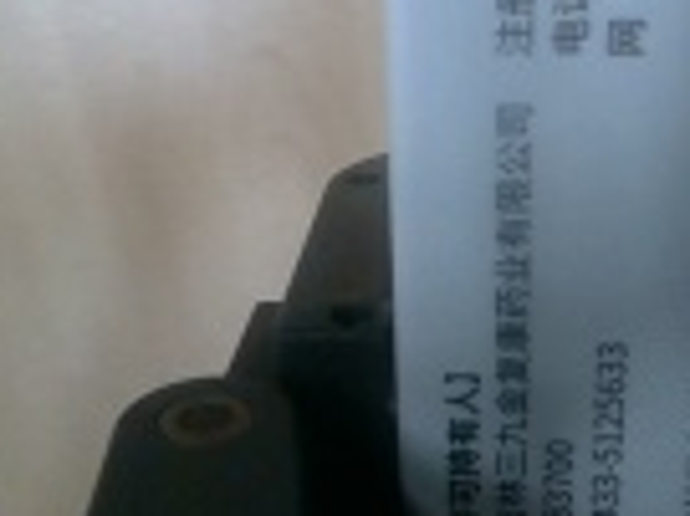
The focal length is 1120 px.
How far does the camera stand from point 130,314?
0.297m

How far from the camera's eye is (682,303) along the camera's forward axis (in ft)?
0.223

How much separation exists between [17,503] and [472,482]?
0.900 ft

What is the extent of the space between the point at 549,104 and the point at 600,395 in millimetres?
20

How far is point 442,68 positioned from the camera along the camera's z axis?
6.5 centimetres

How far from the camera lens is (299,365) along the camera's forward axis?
0.081 metres

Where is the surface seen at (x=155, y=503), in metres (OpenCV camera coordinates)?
(-0.011, 0.014, 0.067)

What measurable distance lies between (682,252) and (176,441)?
3.4cm

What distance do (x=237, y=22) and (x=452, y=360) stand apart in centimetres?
20.1

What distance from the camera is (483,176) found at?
0.067m

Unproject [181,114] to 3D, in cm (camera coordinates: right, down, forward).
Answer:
(-3.8, -3.5, 27.2)

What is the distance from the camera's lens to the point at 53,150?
0.917ft

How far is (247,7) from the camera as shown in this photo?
25.9cm

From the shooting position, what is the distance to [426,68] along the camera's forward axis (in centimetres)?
6.5

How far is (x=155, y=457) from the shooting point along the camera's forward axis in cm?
7.2

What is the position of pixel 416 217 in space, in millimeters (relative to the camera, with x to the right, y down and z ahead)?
(5, -3, 69)

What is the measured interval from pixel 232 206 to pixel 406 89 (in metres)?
0.218
